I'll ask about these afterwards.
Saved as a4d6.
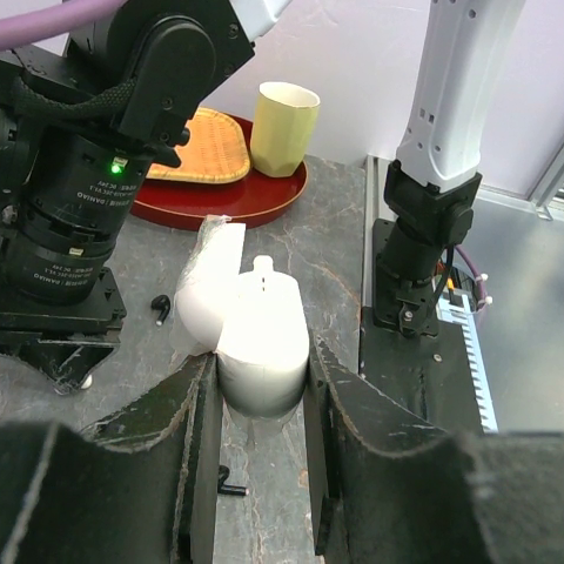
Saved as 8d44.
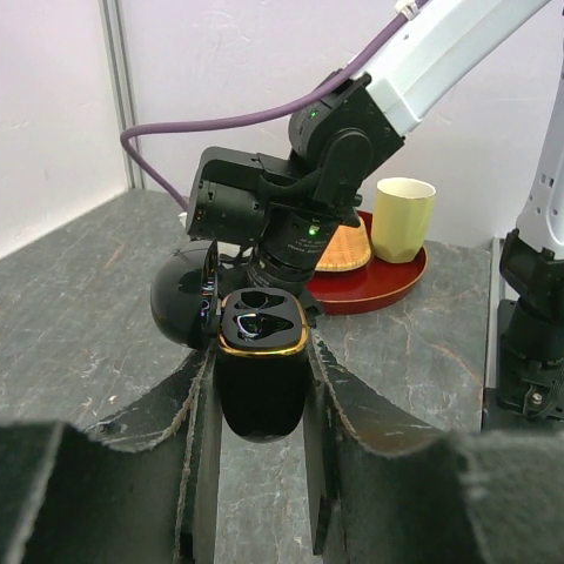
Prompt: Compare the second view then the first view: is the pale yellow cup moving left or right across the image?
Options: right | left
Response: left

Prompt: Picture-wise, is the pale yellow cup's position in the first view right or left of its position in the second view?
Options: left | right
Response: left

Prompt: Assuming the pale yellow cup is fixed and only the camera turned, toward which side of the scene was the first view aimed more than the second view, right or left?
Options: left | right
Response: right

